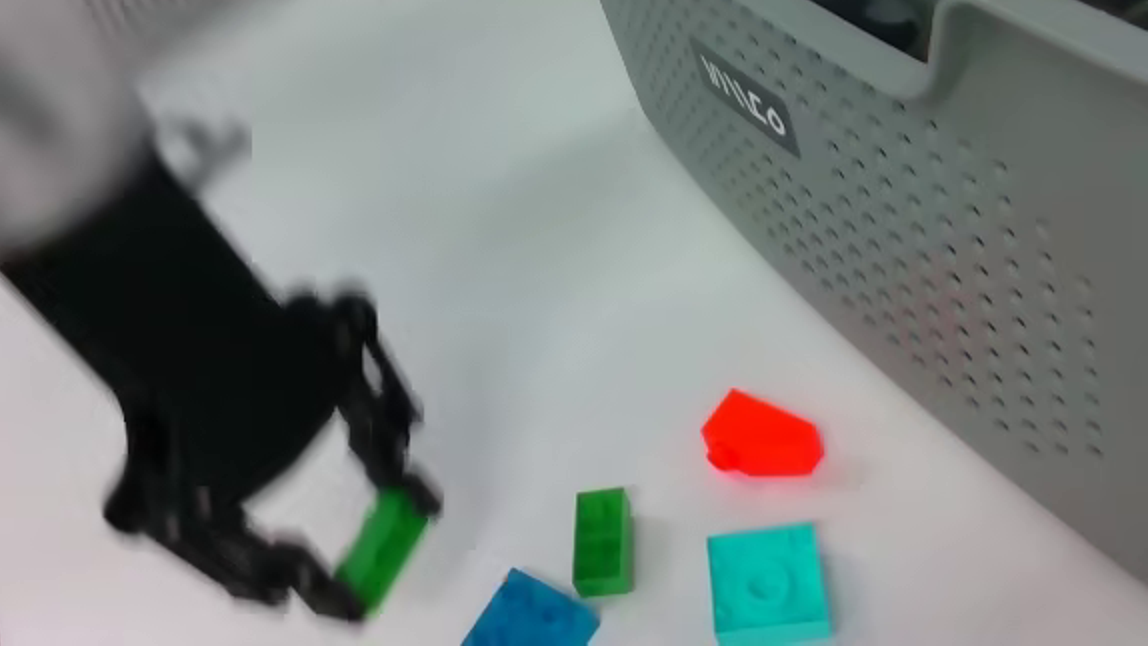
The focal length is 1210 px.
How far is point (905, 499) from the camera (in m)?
0.358
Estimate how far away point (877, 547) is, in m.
0.351
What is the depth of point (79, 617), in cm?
43.9
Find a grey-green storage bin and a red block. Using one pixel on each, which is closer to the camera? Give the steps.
Grey-green storage bin: at (951, 201), depth ~ 28.1 cm
Red block: at (755, 437), depth ~ 37.8 cm
Comparison: 28.1 < 37.8
Answer: grey-green storage bin
